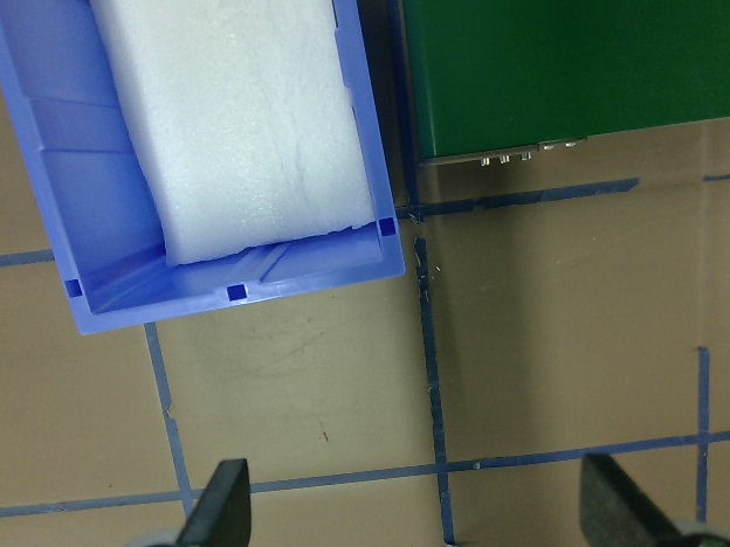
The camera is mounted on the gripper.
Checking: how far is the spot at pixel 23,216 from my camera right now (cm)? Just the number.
45.4

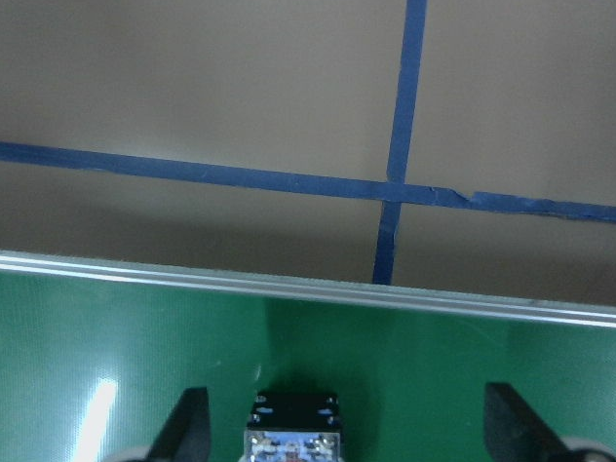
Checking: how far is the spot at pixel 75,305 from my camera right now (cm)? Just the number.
17.7

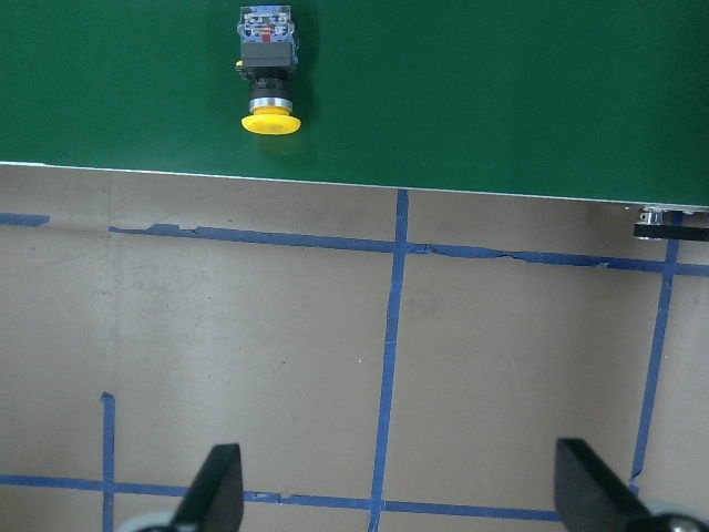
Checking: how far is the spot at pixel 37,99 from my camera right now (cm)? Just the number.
35.8

